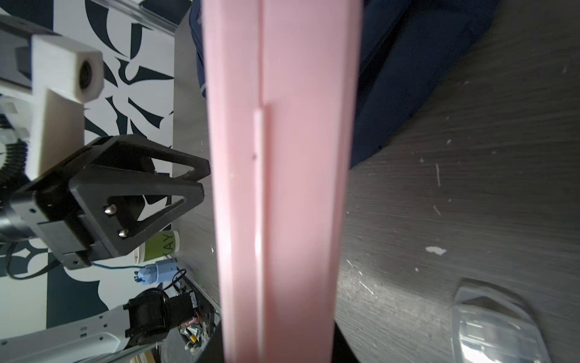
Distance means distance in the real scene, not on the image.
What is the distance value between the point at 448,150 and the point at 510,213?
0.176ft

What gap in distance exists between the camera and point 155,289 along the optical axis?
0.48 m

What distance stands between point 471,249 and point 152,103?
841 mm

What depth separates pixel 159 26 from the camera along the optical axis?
0.68 meters

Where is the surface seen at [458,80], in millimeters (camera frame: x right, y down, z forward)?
(135, -73, 155)

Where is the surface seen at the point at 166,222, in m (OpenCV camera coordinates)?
(-0.098, 0.032, 0.173)

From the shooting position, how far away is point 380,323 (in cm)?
19.6

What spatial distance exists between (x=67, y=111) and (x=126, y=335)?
1.436ft

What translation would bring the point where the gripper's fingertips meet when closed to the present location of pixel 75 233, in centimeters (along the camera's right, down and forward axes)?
(-14.0, -1.9, 4.1)

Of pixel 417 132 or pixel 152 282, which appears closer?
pixel 417 132

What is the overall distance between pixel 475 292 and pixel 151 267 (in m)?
0.71

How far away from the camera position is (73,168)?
14.0 centimetres

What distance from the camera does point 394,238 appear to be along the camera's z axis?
0.619ft

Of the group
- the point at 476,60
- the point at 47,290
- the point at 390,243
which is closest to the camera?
the point at 476,60

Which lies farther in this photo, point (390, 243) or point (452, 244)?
point (390, 243)

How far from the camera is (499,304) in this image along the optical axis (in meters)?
0.14

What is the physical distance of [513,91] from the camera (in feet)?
0.44

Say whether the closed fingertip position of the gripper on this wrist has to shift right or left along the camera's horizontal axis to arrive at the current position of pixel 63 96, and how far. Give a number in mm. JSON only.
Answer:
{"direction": "left", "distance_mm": 131}

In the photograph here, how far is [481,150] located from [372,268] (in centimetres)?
12.8

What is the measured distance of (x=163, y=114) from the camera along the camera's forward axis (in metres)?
0.71

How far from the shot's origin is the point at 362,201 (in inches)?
8.37

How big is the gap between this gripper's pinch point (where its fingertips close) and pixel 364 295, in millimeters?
154

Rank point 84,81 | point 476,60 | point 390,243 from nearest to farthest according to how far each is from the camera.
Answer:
point 84,81 < point 476,60 < point 390,243

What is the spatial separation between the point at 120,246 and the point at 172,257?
59.3cm

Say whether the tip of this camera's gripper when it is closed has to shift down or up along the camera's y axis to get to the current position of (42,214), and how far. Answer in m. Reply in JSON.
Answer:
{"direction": "up", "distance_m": 0.032}

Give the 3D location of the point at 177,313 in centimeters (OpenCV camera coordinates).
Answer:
(-23.8, 27.8, 46.4)
